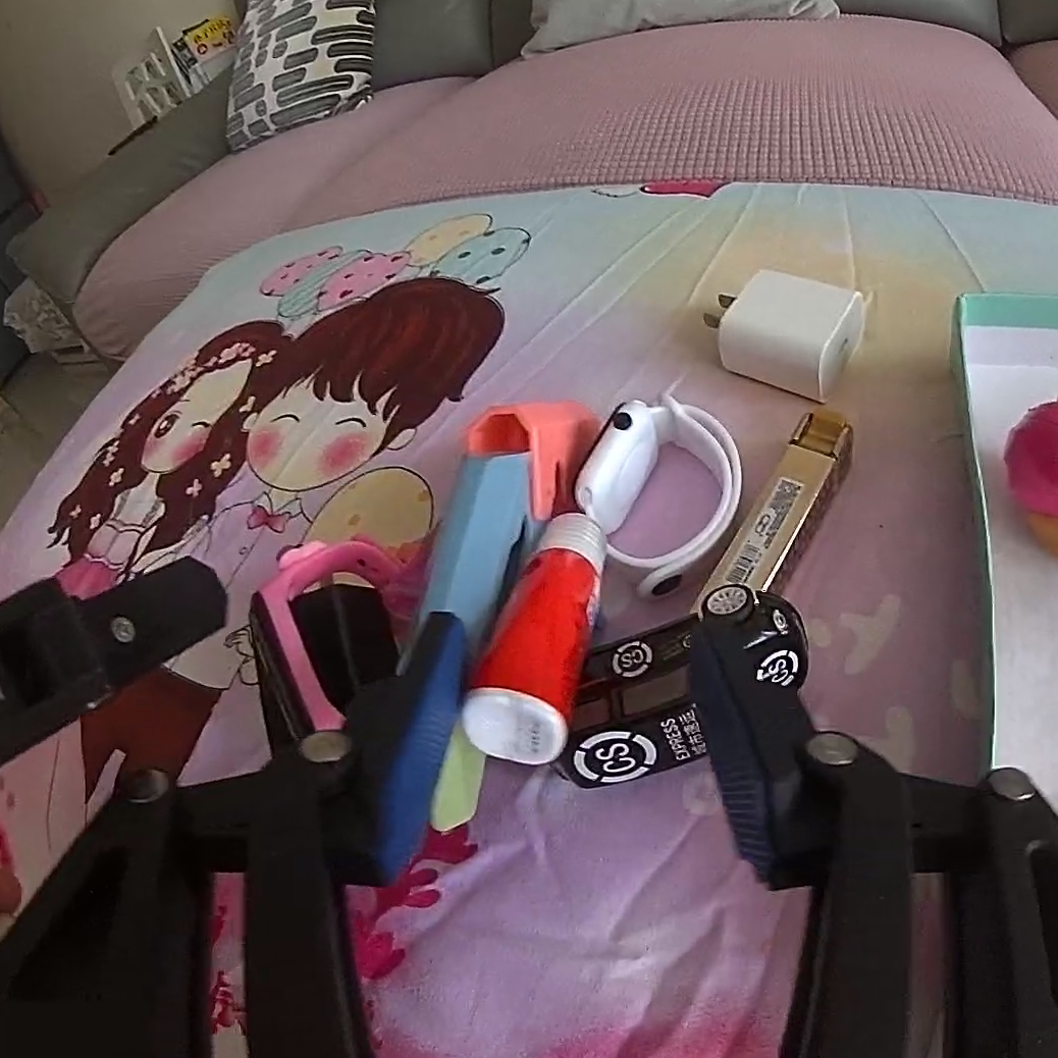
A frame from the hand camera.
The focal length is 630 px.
(1) How broad is the red glue bottle?
Solution: roughly 0.8 inches
